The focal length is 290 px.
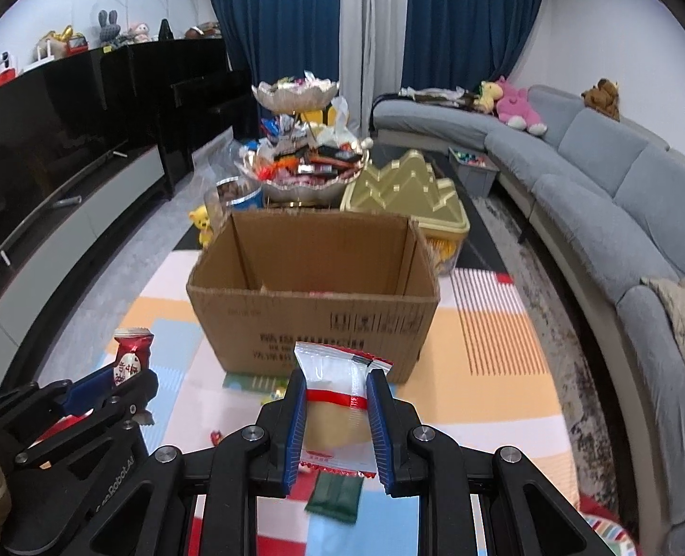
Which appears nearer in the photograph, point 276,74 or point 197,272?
point 197,272

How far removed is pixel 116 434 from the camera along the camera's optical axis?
0.076 m

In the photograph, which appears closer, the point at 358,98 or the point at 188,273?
the point at 188,273

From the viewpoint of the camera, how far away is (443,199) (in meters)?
0.423

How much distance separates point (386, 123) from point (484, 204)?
0.797 meters

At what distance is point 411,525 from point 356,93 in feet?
8.895

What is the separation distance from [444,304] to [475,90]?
8.545 ft

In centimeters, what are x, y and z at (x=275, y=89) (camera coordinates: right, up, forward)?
(-14.5, 42.6, 54.6)

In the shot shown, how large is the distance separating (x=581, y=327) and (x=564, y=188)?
568 millimetres

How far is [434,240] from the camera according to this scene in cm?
44.9

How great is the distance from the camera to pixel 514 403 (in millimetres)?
315

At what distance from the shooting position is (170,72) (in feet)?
4.662

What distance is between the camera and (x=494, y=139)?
4.857 ft

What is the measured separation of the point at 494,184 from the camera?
5.539 ft

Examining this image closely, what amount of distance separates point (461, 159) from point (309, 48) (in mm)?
1605

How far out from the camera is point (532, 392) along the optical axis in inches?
12.80

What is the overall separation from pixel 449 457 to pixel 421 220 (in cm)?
40.1

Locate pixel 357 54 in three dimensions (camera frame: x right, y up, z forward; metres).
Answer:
(0.133, 1.897, 1.948)

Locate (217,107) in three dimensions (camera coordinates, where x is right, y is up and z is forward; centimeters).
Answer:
(-85.4, 120.8, 165.5)

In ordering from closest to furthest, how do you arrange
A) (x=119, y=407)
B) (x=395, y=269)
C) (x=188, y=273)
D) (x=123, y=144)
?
(x=119, y=407) < (x=395, y=269) < (x=188, y=273) < (x=123, y=144)

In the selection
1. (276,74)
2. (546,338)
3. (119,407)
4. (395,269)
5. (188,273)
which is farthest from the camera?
(276,74)

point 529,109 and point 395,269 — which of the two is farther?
point 529,109

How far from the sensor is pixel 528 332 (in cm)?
40.4
